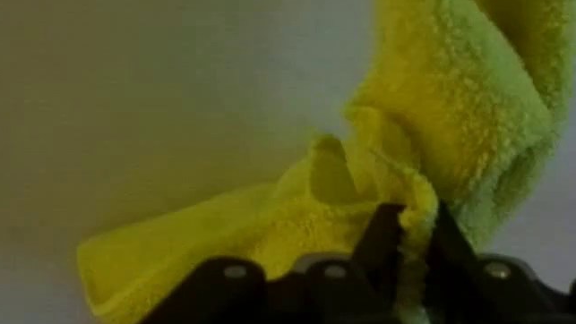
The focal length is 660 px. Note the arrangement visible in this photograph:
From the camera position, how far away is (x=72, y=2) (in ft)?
0.820

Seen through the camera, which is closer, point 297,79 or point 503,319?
point 503,319

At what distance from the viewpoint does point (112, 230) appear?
0.985 feet

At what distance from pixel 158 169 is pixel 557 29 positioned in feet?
0.610

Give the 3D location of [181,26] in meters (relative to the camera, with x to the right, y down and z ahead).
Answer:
(-0.042, -0.054, 0.260)

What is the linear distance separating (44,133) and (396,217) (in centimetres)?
17.7

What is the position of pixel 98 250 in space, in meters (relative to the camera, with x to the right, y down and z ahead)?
(-0.080, 0.037, 0.278)

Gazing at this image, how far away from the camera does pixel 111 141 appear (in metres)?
0.281

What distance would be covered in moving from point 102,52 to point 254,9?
6.3cm

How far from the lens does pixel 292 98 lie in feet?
0.923

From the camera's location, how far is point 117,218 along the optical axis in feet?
0.984

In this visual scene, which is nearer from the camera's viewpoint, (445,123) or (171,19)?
(445,123)

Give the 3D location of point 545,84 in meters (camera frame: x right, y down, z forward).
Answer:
(0.061, -0.019, 0.157)

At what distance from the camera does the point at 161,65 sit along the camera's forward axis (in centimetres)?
26.7

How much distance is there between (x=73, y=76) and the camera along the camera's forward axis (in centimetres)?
26.4

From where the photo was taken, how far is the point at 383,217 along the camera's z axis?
0.154m

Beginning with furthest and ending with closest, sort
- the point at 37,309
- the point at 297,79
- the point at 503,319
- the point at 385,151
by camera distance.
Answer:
the point at 37,309
the point at 297,79
the point at 385,151
the point at 503,319

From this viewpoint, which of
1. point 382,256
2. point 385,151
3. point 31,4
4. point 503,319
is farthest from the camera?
point 31,4

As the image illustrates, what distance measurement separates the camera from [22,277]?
309 millimetres

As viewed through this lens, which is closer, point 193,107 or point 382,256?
point 382,256

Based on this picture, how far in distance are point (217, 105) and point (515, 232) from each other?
166 millimetres

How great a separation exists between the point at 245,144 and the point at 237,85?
0.028 m

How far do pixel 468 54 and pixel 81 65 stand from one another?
0.170 meters
